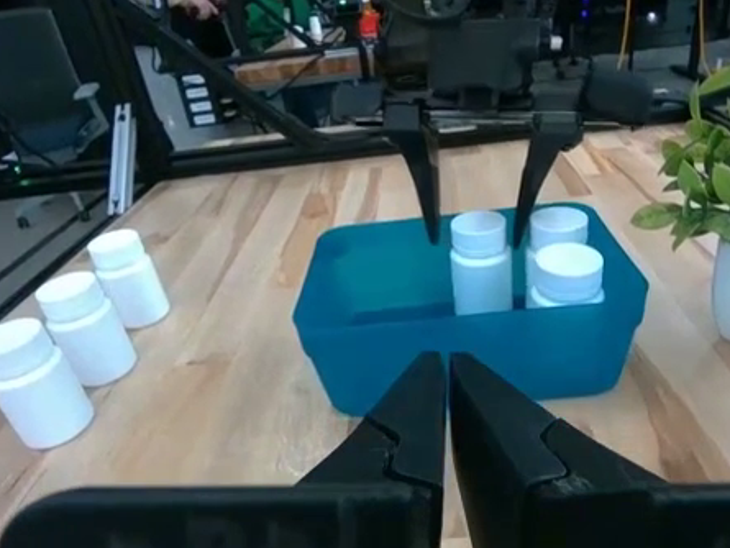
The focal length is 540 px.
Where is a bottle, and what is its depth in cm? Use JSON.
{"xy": [86, 327], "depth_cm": 34.4}
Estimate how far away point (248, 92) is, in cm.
72.4
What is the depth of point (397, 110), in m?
0.322
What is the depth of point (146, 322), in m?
0.425
